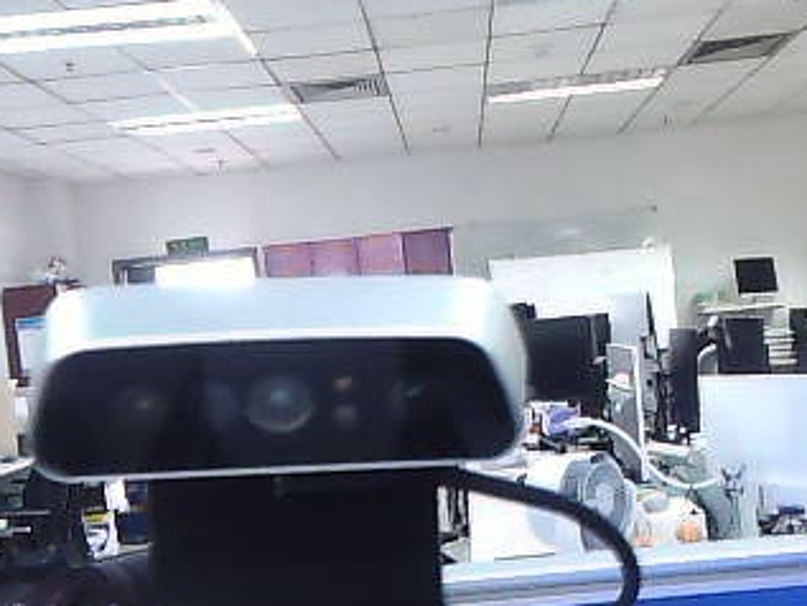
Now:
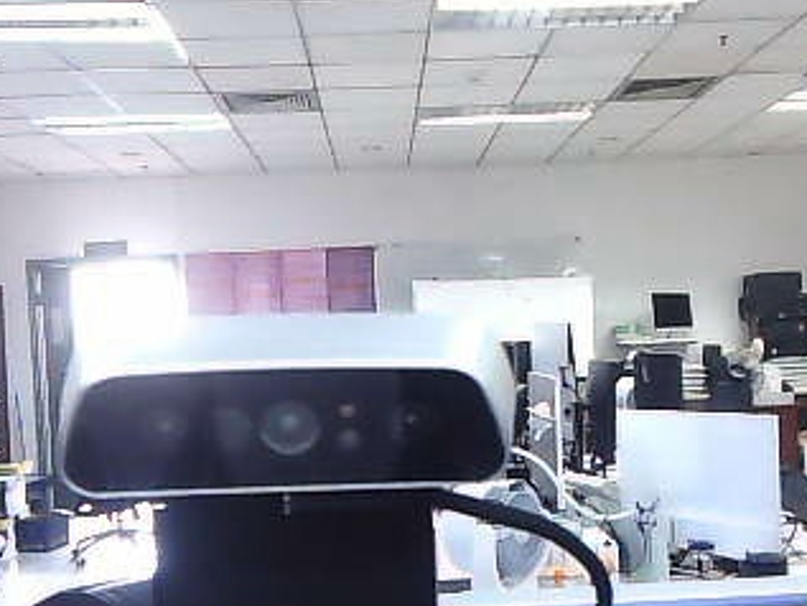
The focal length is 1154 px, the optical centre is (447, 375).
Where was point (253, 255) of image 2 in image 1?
[330, 244]
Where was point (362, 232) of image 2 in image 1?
[437, 214]
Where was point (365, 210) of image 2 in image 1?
[439, 191]
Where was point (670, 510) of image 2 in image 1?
[758, 476]
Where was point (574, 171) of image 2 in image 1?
[647, 140]
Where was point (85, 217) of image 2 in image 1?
[166, 216]
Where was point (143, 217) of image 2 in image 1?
[222, 213]
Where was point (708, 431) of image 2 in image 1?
[793, 394]
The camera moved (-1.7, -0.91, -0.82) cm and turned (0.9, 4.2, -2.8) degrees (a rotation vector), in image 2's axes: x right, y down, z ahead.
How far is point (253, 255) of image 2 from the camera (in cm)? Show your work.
Match in image 1: (330, 244)
Lens distortion: small
Corrected for the turn = (330, 244) rotated by (-0.9, -4.2, 2.8) degrees = (250, 253)
Disparity in x = 250 - 253 = -3 px, too small to triangulate
Estimated depth: about 702.5 cm
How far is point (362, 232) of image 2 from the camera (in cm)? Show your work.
Match in image 1: (437, 214)
Lens distortion: small
Corrected for the turn = (437, 214) rotated by (-0.9, -4.2, 2.8) degrees = (360, 230)
Disparity in x = 360 - 362 = -2 px, too small to triangulate
Estimated depth: about 703.5 cm
